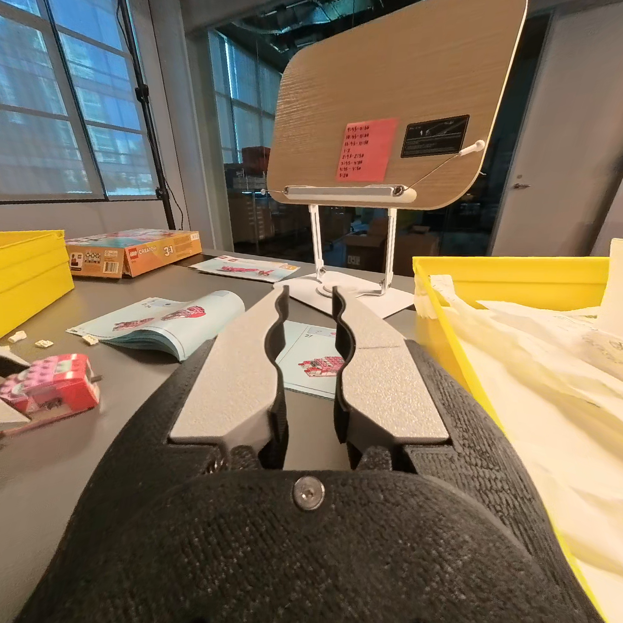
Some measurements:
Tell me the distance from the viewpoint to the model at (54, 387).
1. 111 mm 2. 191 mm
2.
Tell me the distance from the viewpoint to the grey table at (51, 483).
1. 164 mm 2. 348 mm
1.
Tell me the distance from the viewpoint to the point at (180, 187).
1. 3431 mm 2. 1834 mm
1.
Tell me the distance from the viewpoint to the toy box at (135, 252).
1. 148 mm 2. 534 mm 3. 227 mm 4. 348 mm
2.
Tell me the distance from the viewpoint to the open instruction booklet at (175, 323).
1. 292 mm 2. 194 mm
1.
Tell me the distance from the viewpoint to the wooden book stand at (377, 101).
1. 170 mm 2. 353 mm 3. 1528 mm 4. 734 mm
2.
